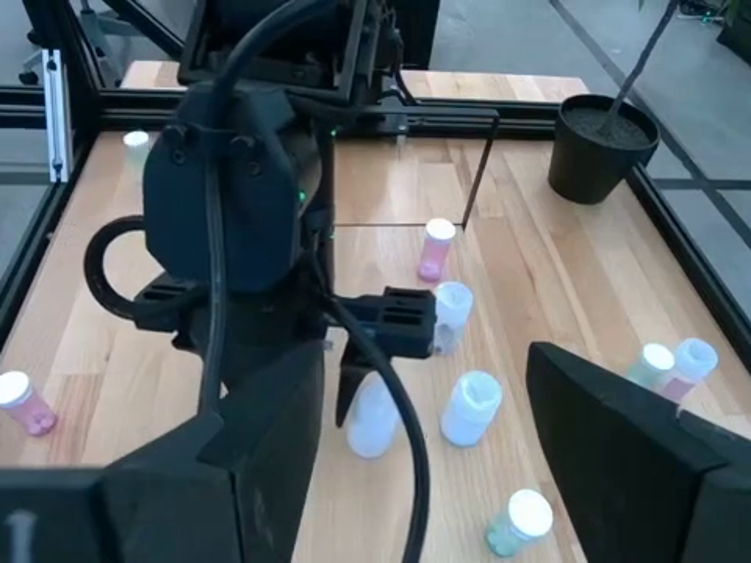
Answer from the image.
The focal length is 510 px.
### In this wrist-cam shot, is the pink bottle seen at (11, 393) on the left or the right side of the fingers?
left

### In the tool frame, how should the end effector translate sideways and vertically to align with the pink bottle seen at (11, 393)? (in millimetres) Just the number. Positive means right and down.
(-270, 148)

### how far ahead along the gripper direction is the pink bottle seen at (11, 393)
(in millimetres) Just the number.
214

